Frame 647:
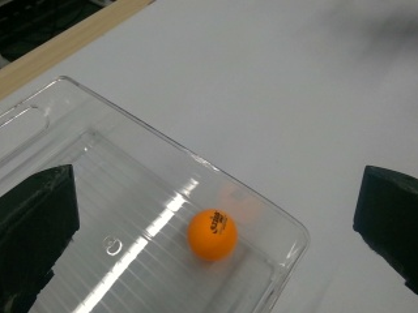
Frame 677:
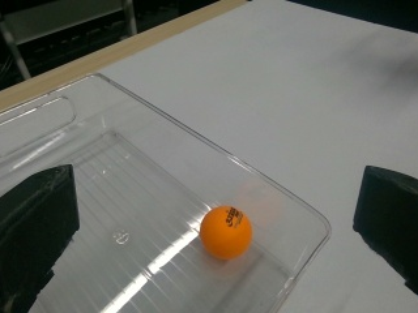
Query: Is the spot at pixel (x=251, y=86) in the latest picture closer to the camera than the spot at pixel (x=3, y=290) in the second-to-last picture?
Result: No
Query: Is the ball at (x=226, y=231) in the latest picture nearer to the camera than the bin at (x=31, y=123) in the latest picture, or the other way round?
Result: The ball
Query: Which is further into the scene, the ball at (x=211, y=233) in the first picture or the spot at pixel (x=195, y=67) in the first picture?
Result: The spot at pixel (x=195, y=67) in the first picture
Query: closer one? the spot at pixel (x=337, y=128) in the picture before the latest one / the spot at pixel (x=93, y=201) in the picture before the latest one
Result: The spot at pixel (x=93, y=201) in the picture before the latest one
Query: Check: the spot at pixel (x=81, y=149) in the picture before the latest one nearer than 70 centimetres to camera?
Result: Yes
